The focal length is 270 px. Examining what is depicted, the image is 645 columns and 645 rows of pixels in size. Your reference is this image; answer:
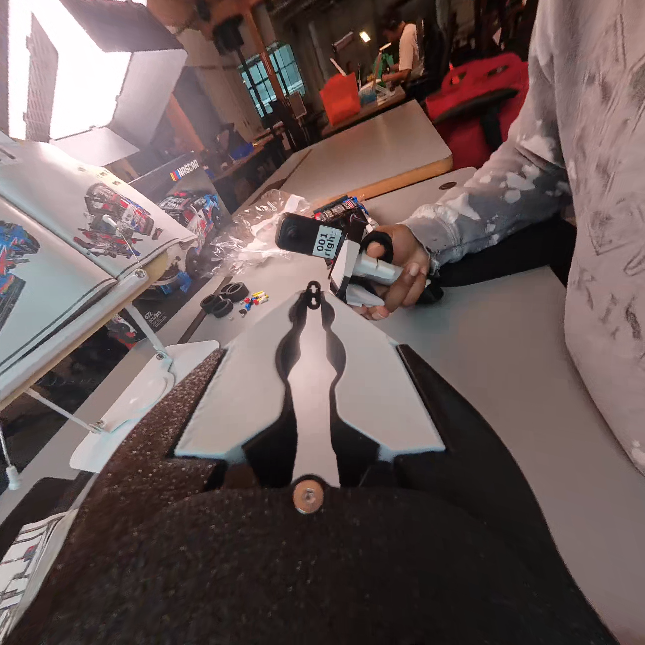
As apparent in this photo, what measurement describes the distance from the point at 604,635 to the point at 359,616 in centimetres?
3.7

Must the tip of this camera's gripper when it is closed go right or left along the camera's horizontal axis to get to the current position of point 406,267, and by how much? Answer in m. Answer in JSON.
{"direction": "right", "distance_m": 0.093}

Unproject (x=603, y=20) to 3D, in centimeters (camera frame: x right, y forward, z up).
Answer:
(16.2, 15.6, 17.4)

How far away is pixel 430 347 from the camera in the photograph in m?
0.304

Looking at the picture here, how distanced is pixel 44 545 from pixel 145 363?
28.7 centimetres

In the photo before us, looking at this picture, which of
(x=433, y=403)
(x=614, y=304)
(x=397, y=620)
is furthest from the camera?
(x=614, y=304)

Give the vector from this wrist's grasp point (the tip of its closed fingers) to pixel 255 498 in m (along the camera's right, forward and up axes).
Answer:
(-0.013, -0.101, -0.048)

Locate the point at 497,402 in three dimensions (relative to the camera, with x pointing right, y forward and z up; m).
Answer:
(0.153, 0.237, -0.070)

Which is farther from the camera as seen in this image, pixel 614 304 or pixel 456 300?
pixel 456 300

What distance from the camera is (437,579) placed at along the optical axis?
4.2cm

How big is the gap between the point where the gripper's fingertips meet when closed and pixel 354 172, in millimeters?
842

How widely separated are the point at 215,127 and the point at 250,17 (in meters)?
2.336

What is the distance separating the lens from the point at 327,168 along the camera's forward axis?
40.97 inches

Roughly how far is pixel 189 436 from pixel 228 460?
1.2cm

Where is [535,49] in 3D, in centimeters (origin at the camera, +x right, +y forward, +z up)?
(18.3, 23.3, 23.4)

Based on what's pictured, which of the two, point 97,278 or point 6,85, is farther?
point 6,85

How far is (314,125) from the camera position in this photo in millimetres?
3113

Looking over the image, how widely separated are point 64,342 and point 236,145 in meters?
4.126

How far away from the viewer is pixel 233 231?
718 mm

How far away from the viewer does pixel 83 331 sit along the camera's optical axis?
1.048 feet

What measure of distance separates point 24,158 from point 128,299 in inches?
8.07

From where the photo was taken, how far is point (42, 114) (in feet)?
1.285

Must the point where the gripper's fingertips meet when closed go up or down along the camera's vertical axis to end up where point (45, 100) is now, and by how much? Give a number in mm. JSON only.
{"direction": "up", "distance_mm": 292}

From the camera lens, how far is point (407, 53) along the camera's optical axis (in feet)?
9.616

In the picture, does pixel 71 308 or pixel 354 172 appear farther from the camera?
pixel 354 172

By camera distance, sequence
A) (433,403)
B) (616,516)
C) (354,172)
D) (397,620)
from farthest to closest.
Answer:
(354,172) > (616,516) > (433,403) > (397,620)

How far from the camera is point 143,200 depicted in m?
0.510
